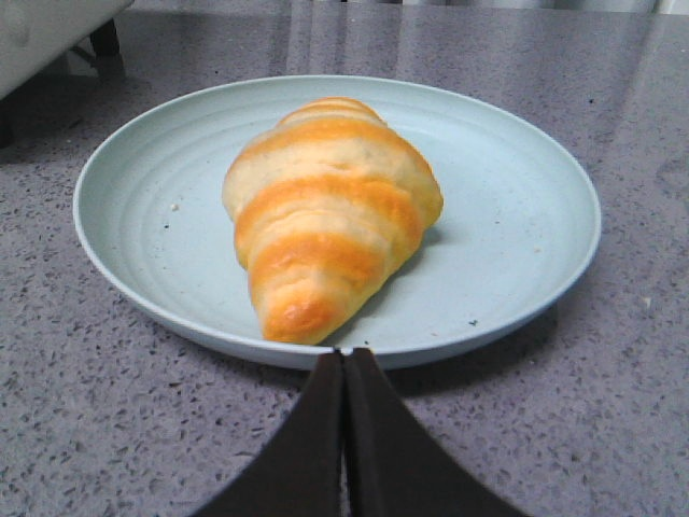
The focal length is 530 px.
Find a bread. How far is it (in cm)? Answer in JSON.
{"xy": [322, 220], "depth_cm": 17.2}
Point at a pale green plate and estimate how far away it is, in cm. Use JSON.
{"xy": [516, 237], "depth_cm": 22.2}
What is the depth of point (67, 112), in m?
0.311
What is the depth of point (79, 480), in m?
0.138
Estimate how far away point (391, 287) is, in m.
0.198
